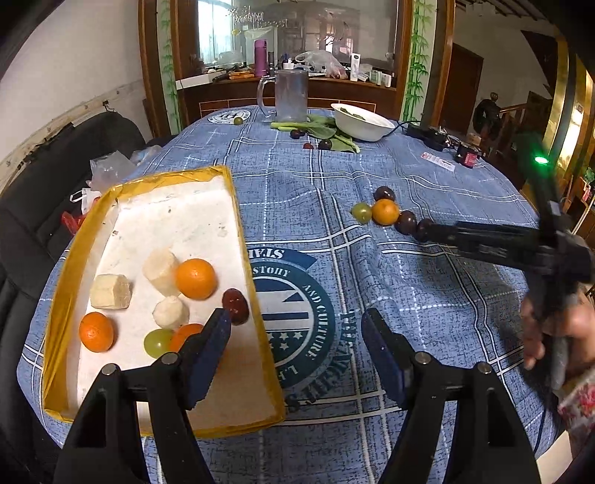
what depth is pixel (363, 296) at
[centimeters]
Approximately 17.8 centimeters.
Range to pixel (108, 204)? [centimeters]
Approximately 22.8 centimeters.
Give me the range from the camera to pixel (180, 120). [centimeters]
Approximately 122.8 centimeters.
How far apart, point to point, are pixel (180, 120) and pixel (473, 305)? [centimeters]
Approximately 171.4 centimeters.
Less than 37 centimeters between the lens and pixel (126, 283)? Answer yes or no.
Yes.
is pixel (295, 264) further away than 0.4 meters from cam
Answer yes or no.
No.
